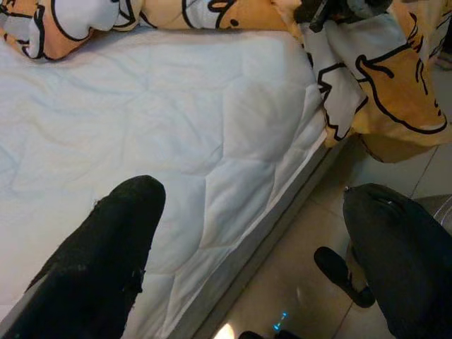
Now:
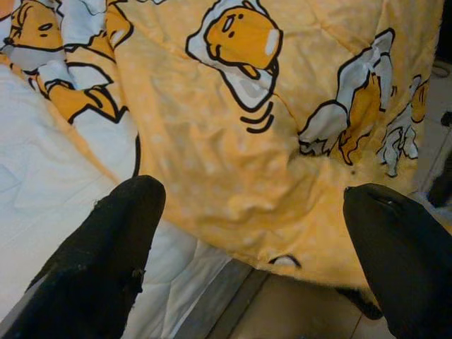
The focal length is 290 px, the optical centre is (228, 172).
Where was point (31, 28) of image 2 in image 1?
out of view
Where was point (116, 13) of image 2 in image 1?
out of view
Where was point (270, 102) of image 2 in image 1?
hidden
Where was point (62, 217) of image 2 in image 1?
[63, 203]
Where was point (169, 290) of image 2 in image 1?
[173, 280]
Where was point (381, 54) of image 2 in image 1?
hidden
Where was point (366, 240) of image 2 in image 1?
on the gripper
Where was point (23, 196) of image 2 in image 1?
[21, 179]
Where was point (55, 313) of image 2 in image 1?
on the gripper
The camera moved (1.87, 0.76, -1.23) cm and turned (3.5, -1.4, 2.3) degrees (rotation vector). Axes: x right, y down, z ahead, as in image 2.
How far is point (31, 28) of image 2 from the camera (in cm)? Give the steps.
Same point in image 1: out of view, so can't triangulate
Depth: about 44.9 cm
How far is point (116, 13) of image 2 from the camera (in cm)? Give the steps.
Same point in image 1: out of view, so can't triangulate
Depth: about 42.1 cm
